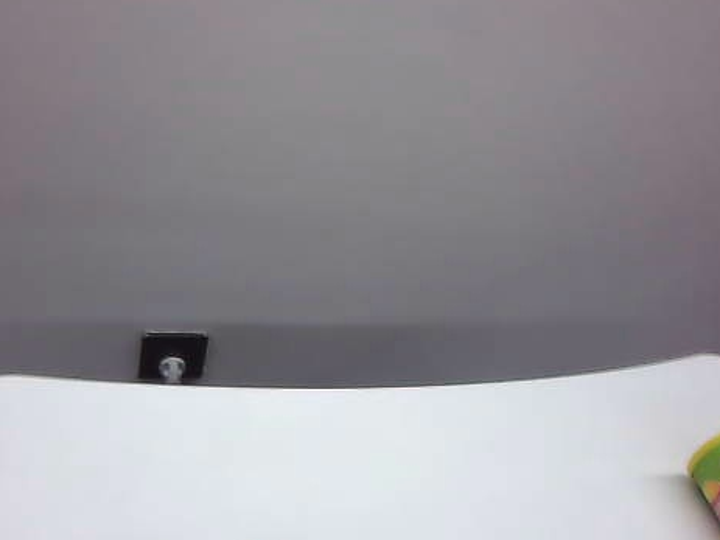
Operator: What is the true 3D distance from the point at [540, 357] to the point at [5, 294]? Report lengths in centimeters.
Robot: Approximately 77.0 centimeters.
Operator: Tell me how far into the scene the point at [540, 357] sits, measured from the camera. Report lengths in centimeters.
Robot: Approximately 112.0 centimeters.
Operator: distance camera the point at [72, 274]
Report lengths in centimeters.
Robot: Approximately 81.3 centimeters.
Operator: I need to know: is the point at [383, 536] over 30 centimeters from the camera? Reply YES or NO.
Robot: YES.
